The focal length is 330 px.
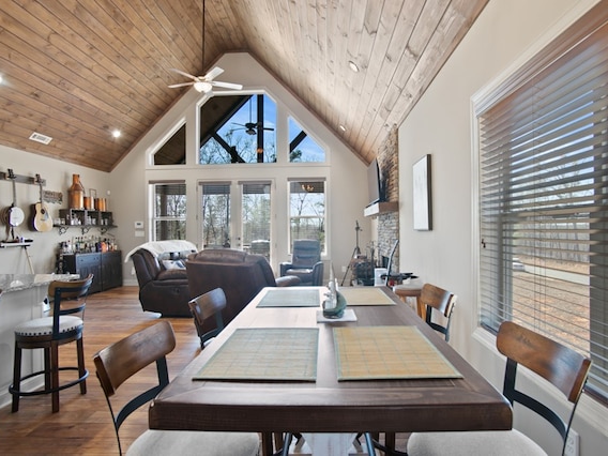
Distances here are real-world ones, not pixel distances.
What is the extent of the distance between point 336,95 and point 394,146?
1.35 meters

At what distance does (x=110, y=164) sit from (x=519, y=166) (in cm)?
800

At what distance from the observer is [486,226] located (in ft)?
6.54

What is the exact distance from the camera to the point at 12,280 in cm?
246

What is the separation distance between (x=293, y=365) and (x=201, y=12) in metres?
6.26

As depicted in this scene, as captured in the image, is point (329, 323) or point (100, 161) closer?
point (329, 323)

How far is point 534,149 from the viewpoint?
4.97 feet

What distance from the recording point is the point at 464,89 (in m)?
2.19

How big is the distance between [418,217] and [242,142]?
5.22 metres

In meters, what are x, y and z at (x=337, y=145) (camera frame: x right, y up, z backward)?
(0.74, 1.79, -7.08)

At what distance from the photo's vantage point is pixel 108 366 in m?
1.08

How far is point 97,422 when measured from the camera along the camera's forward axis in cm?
220

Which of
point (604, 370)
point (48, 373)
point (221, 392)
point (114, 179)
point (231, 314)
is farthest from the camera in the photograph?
point (114, 179)

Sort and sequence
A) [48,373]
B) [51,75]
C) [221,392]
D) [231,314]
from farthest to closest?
[51,75]
[231,314]
[48,373]
[221,392]

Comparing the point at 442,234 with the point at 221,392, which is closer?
the point at 221,392

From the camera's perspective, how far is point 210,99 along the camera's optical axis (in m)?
7.57

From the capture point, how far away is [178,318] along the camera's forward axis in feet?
15.2

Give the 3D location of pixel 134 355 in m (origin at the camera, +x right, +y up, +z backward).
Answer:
(-0.60, -0.46, -1.20)

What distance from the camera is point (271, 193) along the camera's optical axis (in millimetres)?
7269

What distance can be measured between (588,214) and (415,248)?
7.62 feet

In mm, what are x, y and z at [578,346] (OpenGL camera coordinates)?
(1086, -467, -1256)

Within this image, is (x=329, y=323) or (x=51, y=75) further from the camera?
(x=51, y=75)

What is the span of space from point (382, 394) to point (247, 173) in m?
6.84
